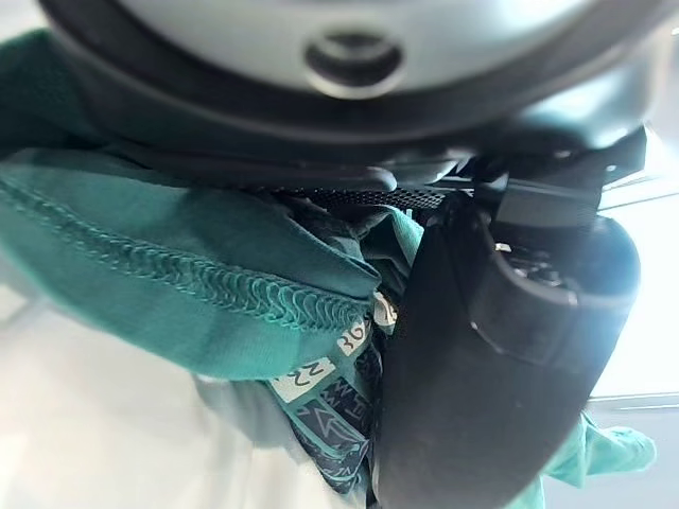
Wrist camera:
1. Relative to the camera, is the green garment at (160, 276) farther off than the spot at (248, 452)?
no
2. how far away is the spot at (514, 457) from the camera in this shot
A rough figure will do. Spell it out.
fifty-six millimetres
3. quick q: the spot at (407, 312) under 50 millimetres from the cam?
no
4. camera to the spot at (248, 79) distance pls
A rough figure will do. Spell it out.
forty-six millimetres
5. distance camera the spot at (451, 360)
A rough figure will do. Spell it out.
fifty-four millimetres
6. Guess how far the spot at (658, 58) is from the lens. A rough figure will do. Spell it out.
forty millimetres
